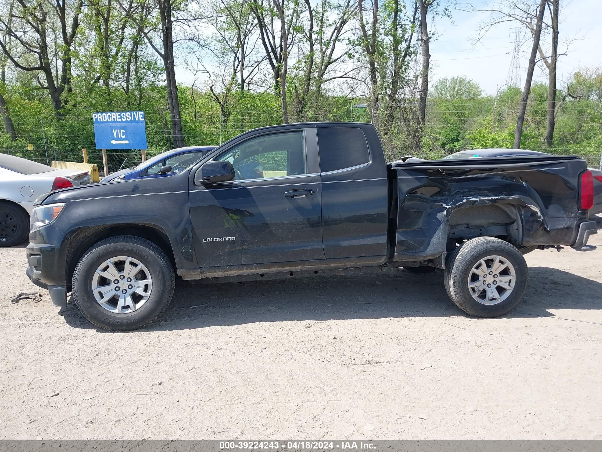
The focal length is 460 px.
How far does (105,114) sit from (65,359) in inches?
454

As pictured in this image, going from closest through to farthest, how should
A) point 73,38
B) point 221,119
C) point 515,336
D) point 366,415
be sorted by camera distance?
point 366,415 < point 515,336 < point 221,119 < point 73,38

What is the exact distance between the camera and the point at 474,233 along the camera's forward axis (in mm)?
5215

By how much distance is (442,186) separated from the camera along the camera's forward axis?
191 inches

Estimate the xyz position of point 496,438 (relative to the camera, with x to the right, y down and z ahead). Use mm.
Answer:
(1198, 1299, 2828)

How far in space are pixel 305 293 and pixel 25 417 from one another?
125 inches

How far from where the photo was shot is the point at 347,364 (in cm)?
379

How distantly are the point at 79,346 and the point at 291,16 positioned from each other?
80.4 feet

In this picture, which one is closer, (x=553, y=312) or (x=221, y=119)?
(x=553, y=312)

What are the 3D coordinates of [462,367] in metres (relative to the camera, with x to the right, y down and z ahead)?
(1.31, 1.14, 3.73)

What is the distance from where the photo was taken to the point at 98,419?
307 centimetres

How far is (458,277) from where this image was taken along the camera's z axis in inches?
187

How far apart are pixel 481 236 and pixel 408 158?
127 cm

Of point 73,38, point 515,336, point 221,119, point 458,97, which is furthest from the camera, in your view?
point 458,97

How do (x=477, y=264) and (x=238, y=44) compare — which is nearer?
(x=477, y=264)

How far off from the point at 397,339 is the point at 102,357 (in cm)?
262

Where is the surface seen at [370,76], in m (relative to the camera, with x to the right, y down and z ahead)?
(3.04, -6.57, 20.39)

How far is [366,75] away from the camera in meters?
20.7

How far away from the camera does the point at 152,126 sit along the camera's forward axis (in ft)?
63.2

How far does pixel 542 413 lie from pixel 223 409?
2.15 metres

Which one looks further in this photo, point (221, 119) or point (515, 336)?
point (221, 119)

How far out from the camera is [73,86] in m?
25.3

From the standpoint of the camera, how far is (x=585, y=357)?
3.89m
